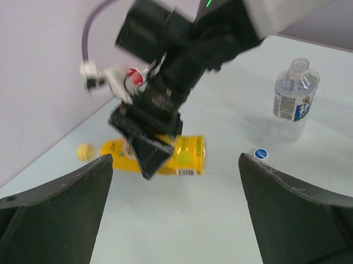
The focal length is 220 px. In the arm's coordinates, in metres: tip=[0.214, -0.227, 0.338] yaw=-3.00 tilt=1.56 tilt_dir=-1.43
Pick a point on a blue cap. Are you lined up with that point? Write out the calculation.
Blue cap: pixel (261, 153)
Spot straight below the gripper: (222, 250)
Gap right in the picture ≈ 0.110 m
Gap up in the picture ≈ 0.181 m
Picture right, in the arm's axes = (cos(yaw), sin(yaw)) = (cos(-3.00), sin(-3.00)) = (-0.990, -0.141)
Picture up, in the arm's axes = (-sin(yaw), cos(yaw)) = (0.141, -0.990)
Move = gap right × picture right + gap up × picture up = 0.110 × (-0.990, -0.141) + 0.181 × (0.141, -0.990) = (-0.083, -0.195) m
Target = tip + move = (0.214, -0.227) + (-0.083, -0.195) = (0.131, -0.422) m
Distance to move = √((-0.083)² + (-0.195)²) = 0.212 m
Lined up (within 0.02 m)? 0.212 ≥ 0.02, so no
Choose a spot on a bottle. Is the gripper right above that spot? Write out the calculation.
Bottle: pixel (187, 156)
Spot straight below the gripper: (222, 250)
Gap right in the picture ≈ -0.025 m
Gap up in the picture ≈ 0.109 m
Picture right, in the arm's axes = (cos(yaw), sin(yaw)) = (cos(-3.00), sin(-3.00)) = (-0.990, -0.141)
Picture up, in the arm's axes = (-sin(yaw), cos(yaw)) = (0.141, -0.990)
Move = gap right × picture right + gap up × picture up = -0.025 × (-0.990, -0.141) + 0.109 × (0.141, -0.990) = (0.040, -0.104) m
Target = tip + move = (0.214, -0.227) + (0.040, -0.104) = (0.254, -0.331) m
Distance to move = √(0.040² + (-0.104)²) = 0.111 m
Lined up (within 0.02 m)? 0.111 ≥ 0.02, so no
